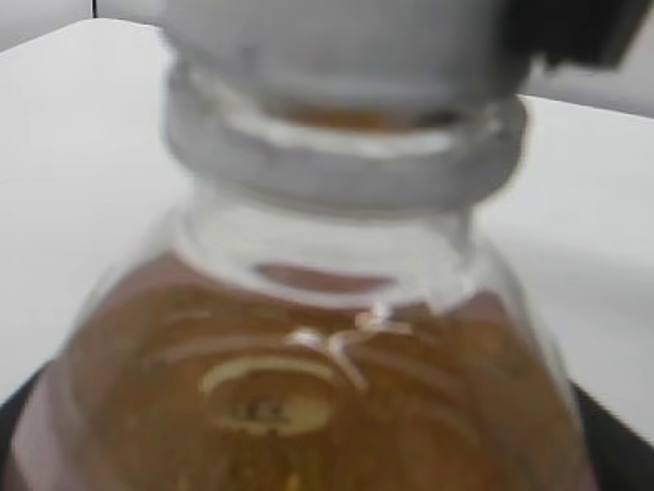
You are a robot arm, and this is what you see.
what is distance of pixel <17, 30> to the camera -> 64.2 cm.
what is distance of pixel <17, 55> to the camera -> 59.1 cm.
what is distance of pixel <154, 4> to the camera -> 68.2 cm.
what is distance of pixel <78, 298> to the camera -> 34.4 cm.
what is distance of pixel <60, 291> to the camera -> 34.8 cm.
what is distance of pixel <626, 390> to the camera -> 32.6 cm.
